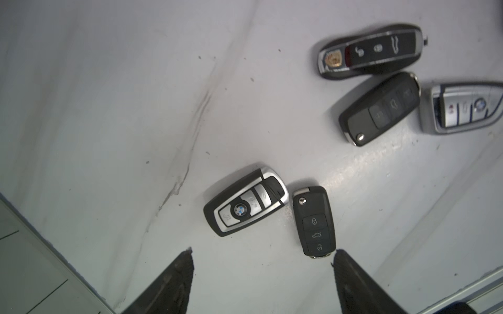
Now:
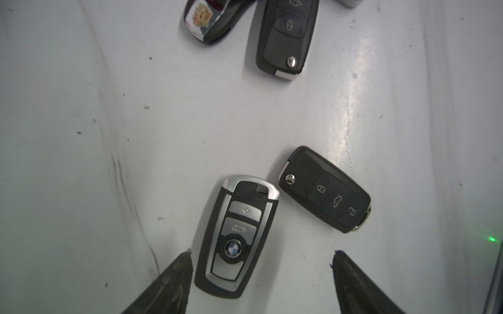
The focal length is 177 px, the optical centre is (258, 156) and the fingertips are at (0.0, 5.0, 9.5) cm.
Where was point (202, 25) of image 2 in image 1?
[329, 64]
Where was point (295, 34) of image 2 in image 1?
[377, 123]
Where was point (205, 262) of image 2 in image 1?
[219, 203]
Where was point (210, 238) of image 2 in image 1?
[232, 194]
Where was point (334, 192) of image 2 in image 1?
[319, 229]
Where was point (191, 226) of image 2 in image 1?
[223, 172]
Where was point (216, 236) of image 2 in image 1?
[236, 195]
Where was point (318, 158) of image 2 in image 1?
[327, 203]
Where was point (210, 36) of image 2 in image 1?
[327, 74]
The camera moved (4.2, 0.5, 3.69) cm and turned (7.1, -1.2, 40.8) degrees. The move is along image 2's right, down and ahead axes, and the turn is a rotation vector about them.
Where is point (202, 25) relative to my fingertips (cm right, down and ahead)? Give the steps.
Match in image 1: (329, 64)
Lens distortion: small, but non-square pixels can throw off triangulation
Depth by eye ≈ 11.1 cm
Right of the camera ≈ -3.6 cm
Down from the camera ≈ -7.8 cm
From the fingertips = (right, down, depth) - fingertips = (-3.6, -7.8, 11.1) - (0.0, 5.0, 9.5) = (-3.6, -12.8, 1.6) cm
Between the fingers? no
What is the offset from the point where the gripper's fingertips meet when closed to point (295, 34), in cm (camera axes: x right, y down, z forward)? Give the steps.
Match in image 1: (377, 123)
Lens distortion: small, but non-square pixels can throw off triangulation
Depth by eye ≈ 11.1 cm
Right of the camera ≈ 2.3 cm
Down from the camera ≈ -7.2 cm
From the fingertips = (right, down, depth) - fingertips = (2.3, -7.2, 11.1) - (0.0, 5.0, 9.5) = (2.3, -12.2, 1.6) cm
Between the fingers? no
